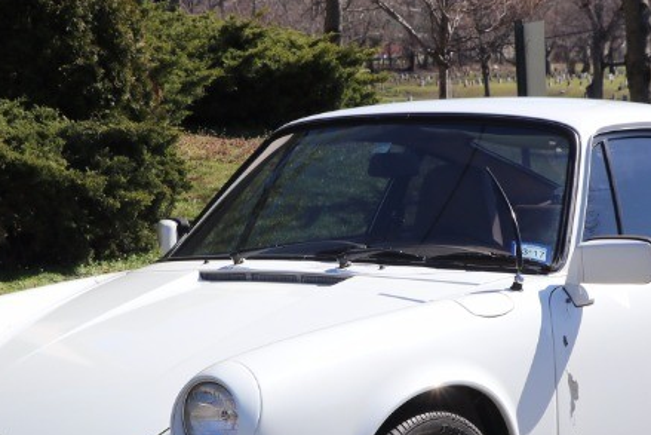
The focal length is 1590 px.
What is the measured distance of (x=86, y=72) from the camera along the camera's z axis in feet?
38.0

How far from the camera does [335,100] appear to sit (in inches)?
674

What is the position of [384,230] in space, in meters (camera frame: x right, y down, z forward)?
(0.19, 0.04, 5.18)

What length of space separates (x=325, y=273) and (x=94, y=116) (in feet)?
22.1

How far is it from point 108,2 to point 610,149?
6920 mm

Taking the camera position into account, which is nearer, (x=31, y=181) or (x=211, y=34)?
(x=31, y=181)

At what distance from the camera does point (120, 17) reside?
38.3ft

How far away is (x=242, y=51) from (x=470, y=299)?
1252cm

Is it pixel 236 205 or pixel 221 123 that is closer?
pixel 236 205

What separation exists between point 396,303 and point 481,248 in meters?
0.51

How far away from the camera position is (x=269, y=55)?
55.5 feet

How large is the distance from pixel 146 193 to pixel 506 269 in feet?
19.9

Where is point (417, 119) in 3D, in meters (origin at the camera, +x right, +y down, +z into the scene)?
(0.31, -0.33, 5.44)

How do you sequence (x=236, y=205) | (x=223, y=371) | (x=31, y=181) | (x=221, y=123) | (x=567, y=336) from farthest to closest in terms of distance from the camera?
(x=221, y=123) → (x=31, y=181) → (x=236, y=205) → (x=567, y=336) → (x=223, y=371)

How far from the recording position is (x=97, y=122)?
1088cm

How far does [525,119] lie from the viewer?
529 centimetres

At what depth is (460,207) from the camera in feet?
16.8

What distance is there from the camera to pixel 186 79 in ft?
42.1

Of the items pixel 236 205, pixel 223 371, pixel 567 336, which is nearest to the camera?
pixel 223 371

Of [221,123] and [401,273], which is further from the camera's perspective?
[221,123]

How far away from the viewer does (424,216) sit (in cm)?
516

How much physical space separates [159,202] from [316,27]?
6797 cm

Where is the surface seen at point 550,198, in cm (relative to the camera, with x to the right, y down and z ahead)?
(72, -6, 510)
